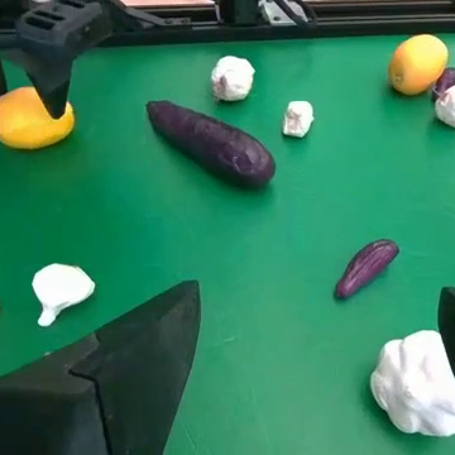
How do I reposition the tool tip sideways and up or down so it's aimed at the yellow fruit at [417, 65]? right: 5.1 inches, then up: 2.6 inches
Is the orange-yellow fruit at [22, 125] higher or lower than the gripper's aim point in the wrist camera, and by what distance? up: 0.7 inches
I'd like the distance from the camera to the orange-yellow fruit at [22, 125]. 13.7 inches
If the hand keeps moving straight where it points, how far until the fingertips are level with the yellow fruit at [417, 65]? 14.8 inches
